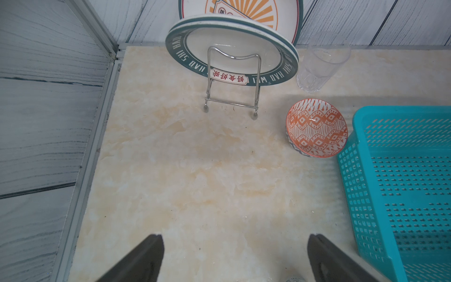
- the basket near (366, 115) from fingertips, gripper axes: 8.4in right, 0.8in up, 7.2in forward
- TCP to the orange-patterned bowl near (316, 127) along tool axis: 10.2in
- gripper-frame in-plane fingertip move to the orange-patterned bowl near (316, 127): 7.2in right, 1.0in down
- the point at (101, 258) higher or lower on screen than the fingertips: lower
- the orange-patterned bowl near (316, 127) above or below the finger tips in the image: above
